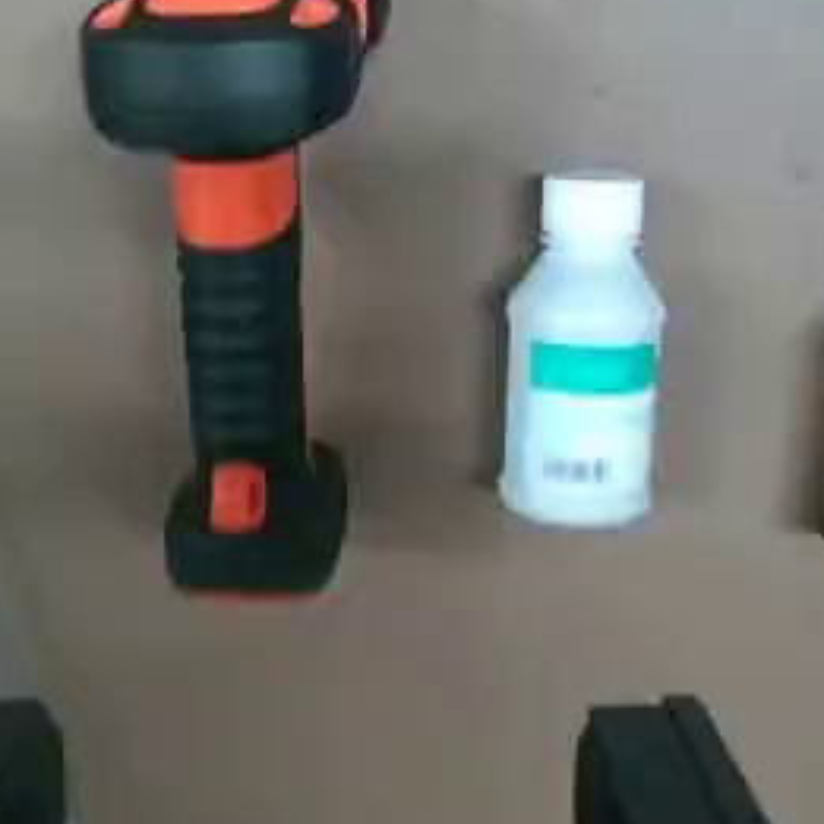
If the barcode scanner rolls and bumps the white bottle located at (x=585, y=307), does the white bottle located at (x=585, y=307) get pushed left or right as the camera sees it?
right

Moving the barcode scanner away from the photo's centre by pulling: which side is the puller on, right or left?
left

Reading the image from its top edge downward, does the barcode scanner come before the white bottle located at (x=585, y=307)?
yes

